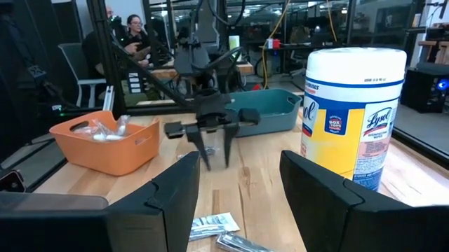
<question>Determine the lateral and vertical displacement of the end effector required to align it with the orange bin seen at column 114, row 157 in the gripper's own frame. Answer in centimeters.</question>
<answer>21.0 to the left / 14.2 down</answer>
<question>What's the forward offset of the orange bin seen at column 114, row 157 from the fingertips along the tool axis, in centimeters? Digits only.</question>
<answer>26.9</answer>
